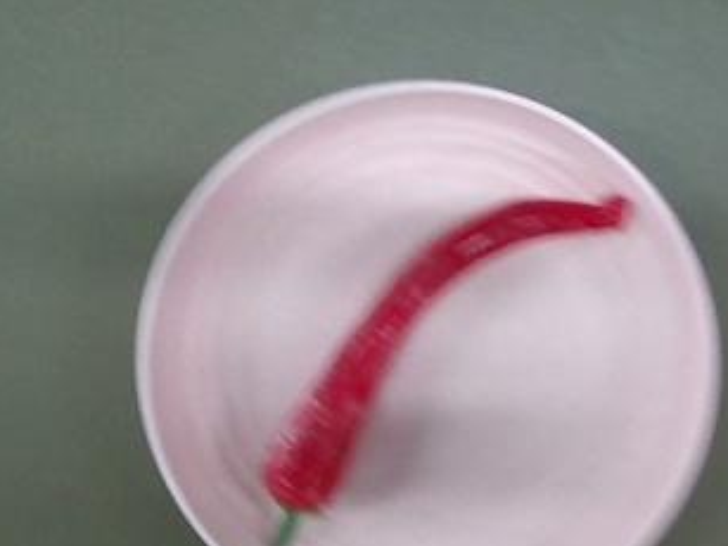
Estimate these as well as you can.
Measured in 3D, the distance from the chili at (385, 321) to the plate at (627, 473) is 4 inches.
From the lens, the chili at (385, 321) is about 13 inches away.
The distance between the lens and the plate at (627, 473) is 13 inches.
In this image, the depth of the surface at (660, 15) is roughly 13 inches.
